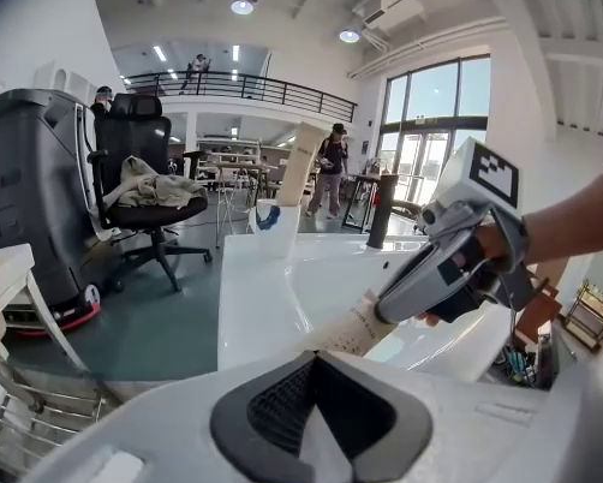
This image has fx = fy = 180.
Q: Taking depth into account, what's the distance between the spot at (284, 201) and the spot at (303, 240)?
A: 5 in.
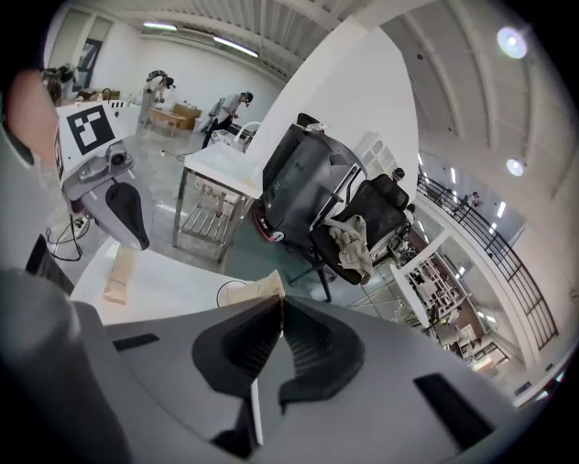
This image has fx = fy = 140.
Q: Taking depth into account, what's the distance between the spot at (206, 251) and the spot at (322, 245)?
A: 40 in.
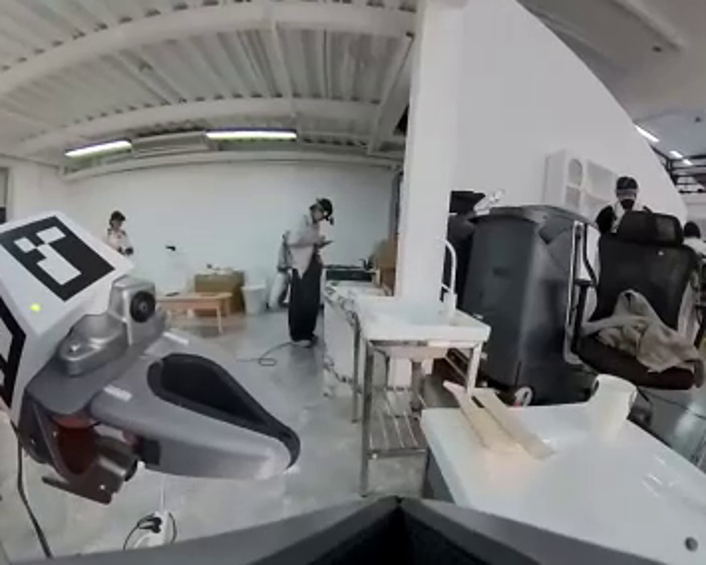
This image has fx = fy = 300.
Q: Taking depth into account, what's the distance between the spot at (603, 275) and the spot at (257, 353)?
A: 117 in.
